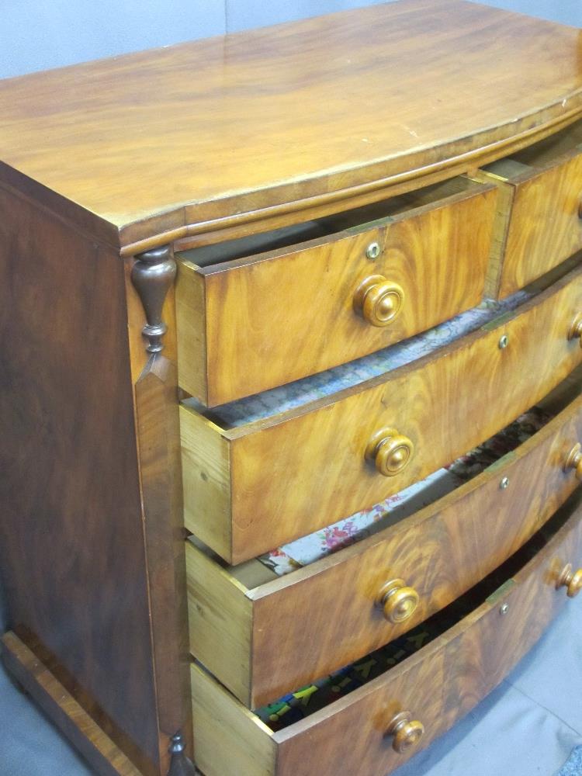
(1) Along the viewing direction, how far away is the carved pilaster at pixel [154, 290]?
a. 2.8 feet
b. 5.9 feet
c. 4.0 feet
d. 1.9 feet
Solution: b
